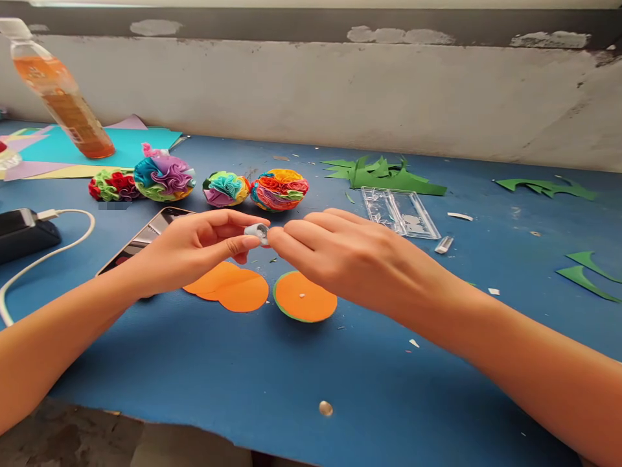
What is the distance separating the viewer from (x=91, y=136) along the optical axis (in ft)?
0.84

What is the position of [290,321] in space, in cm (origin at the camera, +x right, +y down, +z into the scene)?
(-2.2, 12.0, 21.8)

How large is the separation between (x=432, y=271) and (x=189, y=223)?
0.519 feet

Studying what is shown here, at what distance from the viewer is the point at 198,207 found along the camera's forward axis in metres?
0.29

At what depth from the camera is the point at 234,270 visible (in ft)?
0.76

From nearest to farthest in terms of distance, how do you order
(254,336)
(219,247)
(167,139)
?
(219,247) → (254,336) → (167,139)

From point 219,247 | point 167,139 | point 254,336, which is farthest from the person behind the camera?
point 167,139

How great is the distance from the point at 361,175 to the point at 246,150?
244mm

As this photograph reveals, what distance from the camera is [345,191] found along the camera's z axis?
1.303ft

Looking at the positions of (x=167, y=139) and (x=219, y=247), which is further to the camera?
(x=167, y=139)

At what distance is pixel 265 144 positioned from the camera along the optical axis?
1.526 feet

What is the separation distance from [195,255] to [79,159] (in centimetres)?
46.0

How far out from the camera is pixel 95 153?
283 millimetres

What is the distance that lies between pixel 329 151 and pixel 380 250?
452mm

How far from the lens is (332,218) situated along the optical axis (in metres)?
0.14

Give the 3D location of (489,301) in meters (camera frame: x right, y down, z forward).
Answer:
(0.092, 0.050, 0.157)

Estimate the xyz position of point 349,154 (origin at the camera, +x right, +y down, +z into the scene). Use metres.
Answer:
(0.075, -0.226, 0.503)

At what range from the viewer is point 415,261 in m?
0.14

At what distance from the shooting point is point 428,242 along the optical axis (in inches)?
14.23

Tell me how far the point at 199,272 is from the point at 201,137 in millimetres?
490

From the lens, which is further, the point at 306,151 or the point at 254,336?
the point at 306,151

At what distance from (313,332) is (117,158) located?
1.709ft
